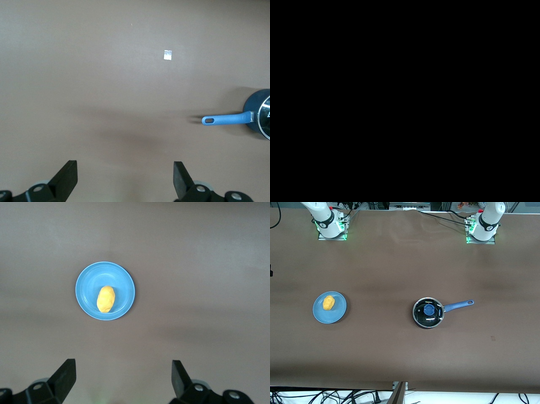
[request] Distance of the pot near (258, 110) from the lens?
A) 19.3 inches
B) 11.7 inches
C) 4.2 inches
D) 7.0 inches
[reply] A)
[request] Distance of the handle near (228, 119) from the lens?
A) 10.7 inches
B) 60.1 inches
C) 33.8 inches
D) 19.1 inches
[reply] D)
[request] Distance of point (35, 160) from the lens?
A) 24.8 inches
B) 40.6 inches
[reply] A)
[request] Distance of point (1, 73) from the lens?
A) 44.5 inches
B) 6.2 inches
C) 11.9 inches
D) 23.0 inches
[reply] D)
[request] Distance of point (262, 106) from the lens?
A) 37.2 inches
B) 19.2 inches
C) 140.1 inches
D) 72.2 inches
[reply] B)
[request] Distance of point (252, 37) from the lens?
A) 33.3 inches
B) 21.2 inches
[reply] B)
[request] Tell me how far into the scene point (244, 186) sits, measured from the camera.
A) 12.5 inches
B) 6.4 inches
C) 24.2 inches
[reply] C)
